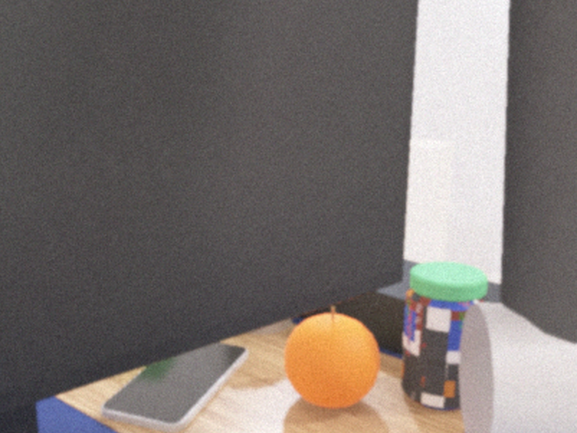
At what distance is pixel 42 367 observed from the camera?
0.353 metres

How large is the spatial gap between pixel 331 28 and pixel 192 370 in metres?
0.335

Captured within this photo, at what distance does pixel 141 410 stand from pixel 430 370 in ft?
0.755

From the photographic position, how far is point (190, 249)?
401 mm

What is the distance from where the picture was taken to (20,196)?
0.328 m

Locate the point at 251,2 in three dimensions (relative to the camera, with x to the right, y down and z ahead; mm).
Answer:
(-20, -116, 395)

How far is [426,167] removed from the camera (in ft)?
8.220

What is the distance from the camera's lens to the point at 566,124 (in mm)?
291

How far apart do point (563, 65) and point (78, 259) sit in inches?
9.16

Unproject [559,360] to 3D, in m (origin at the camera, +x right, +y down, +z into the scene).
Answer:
(0.103, 0.055, 0.289)

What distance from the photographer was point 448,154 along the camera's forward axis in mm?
2565

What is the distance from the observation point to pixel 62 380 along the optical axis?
0.363 metres

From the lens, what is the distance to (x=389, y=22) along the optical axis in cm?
47.2

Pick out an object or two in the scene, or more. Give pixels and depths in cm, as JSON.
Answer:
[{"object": "jar", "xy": [438, 330], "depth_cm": 57.8}, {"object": "phone", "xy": [174, 389], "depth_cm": 60.3}]
